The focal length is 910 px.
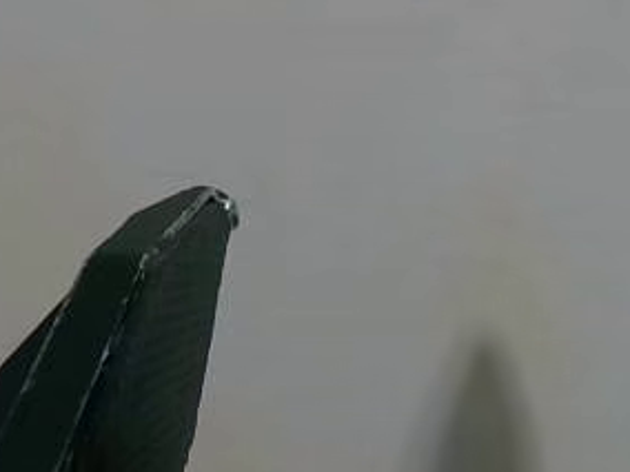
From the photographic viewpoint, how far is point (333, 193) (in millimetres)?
177

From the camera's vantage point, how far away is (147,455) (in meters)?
0.085

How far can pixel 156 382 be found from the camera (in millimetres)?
87

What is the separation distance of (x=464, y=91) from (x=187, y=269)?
4.63 inches

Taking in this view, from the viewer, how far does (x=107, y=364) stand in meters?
0.079

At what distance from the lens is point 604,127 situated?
0.200 m

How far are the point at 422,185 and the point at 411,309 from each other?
29 millimetres

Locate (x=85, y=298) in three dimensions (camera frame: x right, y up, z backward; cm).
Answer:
(-2.0, -0.5, -8.4)

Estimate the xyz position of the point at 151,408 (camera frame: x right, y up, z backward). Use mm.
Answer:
(-14, -15, -86)

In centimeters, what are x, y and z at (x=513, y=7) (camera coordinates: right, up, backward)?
(5.0, 5.7, -21.8)

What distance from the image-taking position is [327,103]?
0.190 meters

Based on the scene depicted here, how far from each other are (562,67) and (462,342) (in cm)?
8.1

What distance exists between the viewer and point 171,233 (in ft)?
0.308

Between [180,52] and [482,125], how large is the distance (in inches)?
2.61

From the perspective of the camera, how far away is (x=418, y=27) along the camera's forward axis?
20.8 cm

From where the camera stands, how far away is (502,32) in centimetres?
21.2

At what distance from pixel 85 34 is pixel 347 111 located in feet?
0.185
